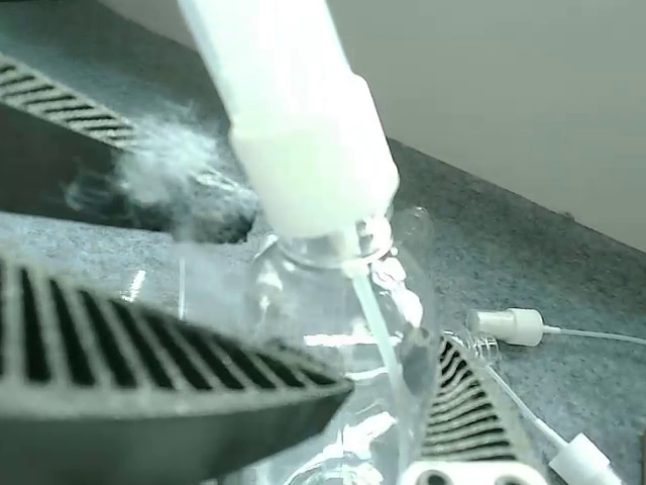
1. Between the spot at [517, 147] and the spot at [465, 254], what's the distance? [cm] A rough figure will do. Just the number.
15
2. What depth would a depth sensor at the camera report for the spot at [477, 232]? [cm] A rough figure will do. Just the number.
39
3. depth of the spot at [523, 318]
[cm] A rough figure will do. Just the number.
28
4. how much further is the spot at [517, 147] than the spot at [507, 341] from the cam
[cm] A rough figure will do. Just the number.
15
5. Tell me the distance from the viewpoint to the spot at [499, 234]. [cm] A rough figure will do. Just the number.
39
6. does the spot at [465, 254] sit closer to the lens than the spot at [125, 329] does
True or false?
False.
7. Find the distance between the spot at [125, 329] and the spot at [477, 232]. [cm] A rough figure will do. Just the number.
37
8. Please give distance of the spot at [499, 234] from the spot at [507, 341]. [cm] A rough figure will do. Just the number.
13
